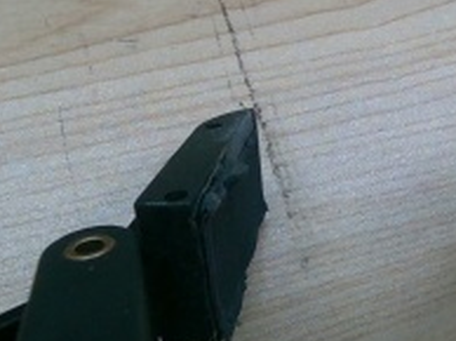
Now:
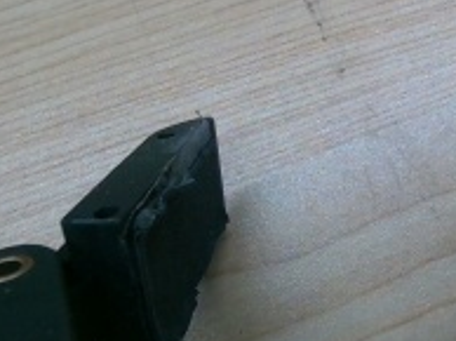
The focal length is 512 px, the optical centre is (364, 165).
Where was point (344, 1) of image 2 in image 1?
[315, 165]
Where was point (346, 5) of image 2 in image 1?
[317, 171]
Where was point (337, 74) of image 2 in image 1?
[299, 260]
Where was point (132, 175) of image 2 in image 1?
on the gripper
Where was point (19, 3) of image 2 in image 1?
out of view
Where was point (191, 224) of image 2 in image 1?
on the gripper
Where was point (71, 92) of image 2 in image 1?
out of view
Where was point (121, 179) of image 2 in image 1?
on the gripper
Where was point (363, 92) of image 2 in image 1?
[326, 287]
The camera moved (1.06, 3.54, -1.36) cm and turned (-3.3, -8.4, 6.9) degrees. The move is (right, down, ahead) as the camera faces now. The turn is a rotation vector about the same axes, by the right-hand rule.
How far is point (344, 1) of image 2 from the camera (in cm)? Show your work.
In image 1: (315, 165)
Lens distortion: small
With the camera's turn undone = (315, 165) rotated by (3.3, 8.4, -6.9) degrees = (389, 137)
Parallax in y = 137 - 1 = 136 px
Pixels from centre = 137 - 165 = -28 px
Depth = (focal length × move down - pixels from centre × move ahead) / parallax = (512 × 3.54 - (-28) × (-1.36)) / 136 = (1812.48 - 38.08) / 136 = 1774.4 / 136 = 13.0 cm
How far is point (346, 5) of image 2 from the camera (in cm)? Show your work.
In image 1: (317, 171)
Lens distortion: small
With the camera's turn undone = (317, 171) rotated by (3.3, 8.4, -6.9) degrees = (391, 143)
Parallax in y = 143 - 5 = 138 px
Pixels from centre = 143 - 165 = -22 px
Depth = (focal length × move down - pixels from centre × move ahead) / parallax = (512 × 3.54 - (-22) × (-1.36)) / 138 = (1812.48 - 29.92) / 138 = 1782.56 / 138 = 12.9 cm
